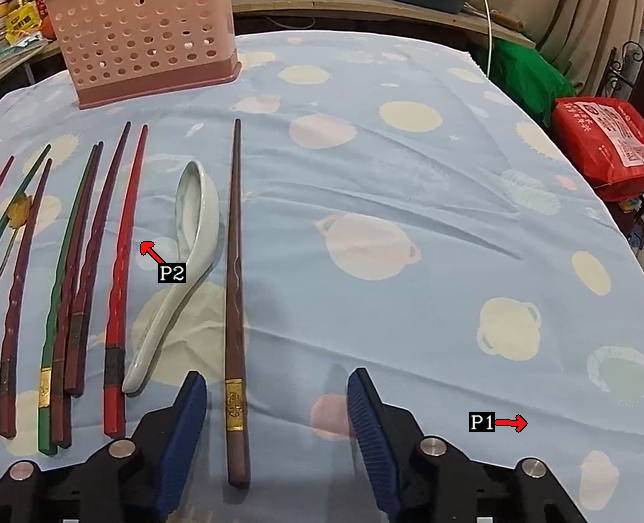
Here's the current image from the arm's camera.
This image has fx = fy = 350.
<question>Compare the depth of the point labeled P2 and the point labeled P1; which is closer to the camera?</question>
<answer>For the point labeled P2 versus the point labeled P1, closer to the camera is the point labeled P1.</answer>
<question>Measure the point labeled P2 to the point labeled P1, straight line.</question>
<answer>Measured in 3D, the distance from the point labeled P2 to the point labeled P1 is 8.1 inches.</answer>
